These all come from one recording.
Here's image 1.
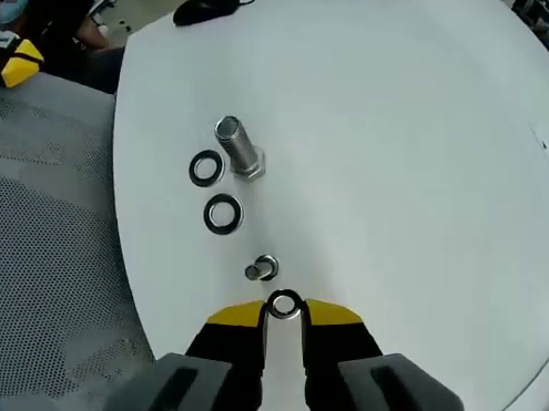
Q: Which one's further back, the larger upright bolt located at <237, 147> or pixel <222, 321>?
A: larger upright bolt located at <237, 147>
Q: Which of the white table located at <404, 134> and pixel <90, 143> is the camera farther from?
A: pixel <90, 143>
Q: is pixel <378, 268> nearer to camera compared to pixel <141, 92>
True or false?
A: true
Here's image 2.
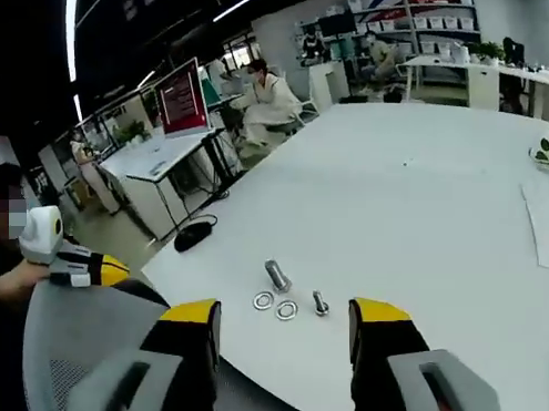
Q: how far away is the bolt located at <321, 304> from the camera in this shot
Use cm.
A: 30.8
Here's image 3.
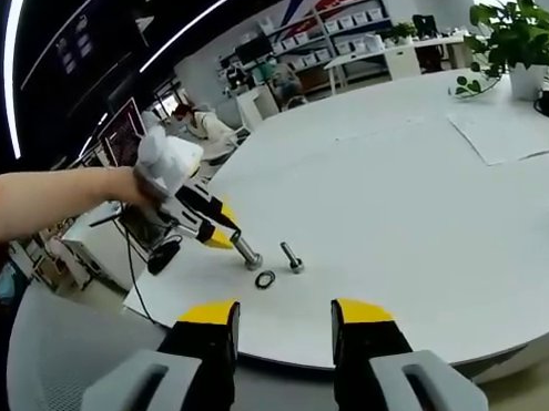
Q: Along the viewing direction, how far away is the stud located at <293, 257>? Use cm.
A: 33.8
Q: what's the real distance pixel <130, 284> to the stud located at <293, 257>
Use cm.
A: 209.5
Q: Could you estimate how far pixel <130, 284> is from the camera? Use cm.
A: 178.6
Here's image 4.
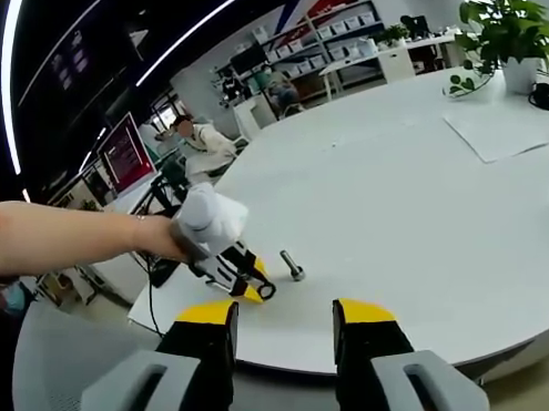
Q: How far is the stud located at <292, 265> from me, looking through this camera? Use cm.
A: 33.6
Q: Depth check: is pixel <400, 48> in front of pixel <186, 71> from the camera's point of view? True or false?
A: true
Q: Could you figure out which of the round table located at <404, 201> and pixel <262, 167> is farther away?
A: pixel <262, 167>
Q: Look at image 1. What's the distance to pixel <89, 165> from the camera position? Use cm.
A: 22.7
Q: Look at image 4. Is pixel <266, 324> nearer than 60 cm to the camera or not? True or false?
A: true
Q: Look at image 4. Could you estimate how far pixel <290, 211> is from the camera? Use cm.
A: 51.0
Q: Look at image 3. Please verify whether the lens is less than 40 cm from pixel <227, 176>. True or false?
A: false
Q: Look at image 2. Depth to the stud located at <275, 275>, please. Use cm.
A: 35.4
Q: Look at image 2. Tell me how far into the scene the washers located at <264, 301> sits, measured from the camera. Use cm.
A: 37.5
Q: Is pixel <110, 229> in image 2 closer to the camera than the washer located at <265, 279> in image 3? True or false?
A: false
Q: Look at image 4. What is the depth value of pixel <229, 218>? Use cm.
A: 24.9
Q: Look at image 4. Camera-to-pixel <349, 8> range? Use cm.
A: 331.0
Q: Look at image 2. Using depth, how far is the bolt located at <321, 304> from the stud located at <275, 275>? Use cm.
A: 8.5
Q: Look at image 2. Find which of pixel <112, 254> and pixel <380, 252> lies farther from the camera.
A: pixel <112, 254>
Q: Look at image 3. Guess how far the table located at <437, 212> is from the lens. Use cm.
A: 30.0
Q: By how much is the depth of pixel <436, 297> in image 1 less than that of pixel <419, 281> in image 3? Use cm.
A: 7.8
